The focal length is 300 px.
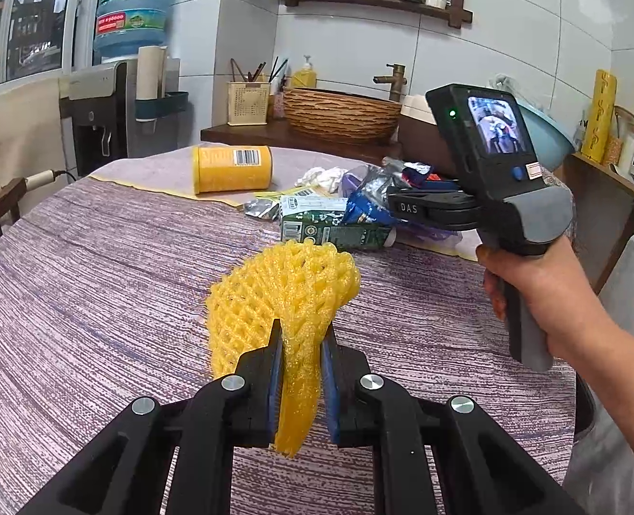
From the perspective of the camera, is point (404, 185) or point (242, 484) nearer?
point (242, 484)

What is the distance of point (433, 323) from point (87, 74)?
1.09 meters

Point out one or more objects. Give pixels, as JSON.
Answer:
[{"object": "yellow foam net", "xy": [287, 295]}]

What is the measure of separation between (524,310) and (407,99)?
0.64m

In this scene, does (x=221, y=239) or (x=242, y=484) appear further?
(x=221, y=239)

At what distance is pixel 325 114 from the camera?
722mm

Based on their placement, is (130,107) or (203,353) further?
(130,107)

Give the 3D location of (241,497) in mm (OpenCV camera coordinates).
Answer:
(-38, 129, 115)

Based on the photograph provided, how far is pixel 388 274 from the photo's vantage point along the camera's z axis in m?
0.30

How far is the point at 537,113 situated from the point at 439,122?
68.0 centimetres

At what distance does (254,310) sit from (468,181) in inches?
5.85

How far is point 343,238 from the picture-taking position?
30.5 cm

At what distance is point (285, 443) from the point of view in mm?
103

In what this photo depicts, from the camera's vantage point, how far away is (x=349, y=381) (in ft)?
0.27

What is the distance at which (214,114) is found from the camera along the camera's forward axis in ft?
2.81

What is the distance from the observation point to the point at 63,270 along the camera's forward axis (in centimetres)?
22.2

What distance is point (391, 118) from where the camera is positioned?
75.1cm

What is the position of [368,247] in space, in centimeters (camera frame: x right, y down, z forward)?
(5.6, -1.1, 32.0)
